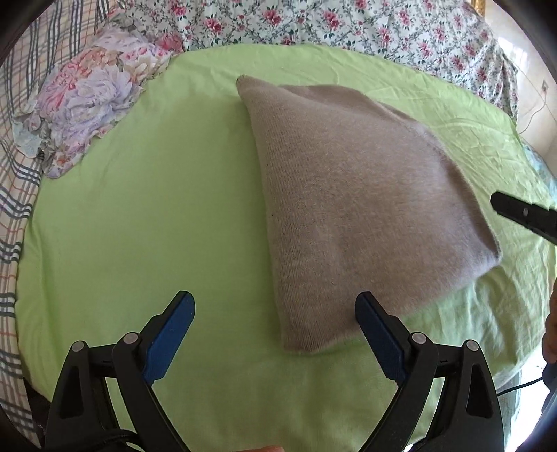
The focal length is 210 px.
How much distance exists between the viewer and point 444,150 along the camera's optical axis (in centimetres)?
18.1

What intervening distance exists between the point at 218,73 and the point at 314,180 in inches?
14.41

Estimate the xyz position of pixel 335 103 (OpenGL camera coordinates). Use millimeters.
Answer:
(74, 163, -223)

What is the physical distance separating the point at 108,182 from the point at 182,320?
22.6 cm

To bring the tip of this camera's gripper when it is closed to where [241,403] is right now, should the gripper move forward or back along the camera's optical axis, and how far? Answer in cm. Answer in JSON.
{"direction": "back", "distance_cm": 2.1}

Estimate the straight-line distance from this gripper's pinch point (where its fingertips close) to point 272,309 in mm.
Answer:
20

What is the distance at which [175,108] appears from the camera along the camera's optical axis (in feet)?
0.936

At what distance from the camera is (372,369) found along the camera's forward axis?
120mm

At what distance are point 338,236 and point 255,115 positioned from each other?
0.133 metres

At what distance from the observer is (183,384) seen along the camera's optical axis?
0.113 meters

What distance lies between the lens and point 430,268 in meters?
0.128

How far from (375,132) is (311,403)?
0.754ft

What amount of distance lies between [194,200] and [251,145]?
0.096m

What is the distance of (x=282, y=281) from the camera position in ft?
0.404

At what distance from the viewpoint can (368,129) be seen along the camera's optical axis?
175mm

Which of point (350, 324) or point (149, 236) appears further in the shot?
point (149, 236)

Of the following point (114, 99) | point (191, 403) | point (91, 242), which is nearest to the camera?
point (191, 403)

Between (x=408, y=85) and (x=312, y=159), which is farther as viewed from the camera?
(x=408, y=85)

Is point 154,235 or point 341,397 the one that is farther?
point 154,235

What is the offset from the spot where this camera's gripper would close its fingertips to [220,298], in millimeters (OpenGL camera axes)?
(-38, -10, -16)

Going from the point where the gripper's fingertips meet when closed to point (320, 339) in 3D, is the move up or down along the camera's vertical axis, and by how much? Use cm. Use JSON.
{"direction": "down", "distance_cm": 2.3}

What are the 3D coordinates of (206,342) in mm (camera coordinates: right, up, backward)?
(-46, -73, -130)

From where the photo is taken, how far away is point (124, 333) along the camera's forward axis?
0.126 m

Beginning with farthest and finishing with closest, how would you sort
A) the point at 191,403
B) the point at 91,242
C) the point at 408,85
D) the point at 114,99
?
1. the point at 408,85
2. the point at 114,99
3. the point at 91,242
4. the point at 191,403

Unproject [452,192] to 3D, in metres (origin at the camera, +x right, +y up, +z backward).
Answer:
(0.183, 0.044, -0.163)

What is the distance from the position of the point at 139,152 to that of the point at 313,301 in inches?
10.95

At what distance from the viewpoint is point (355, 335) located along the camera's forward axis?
0.112 meters
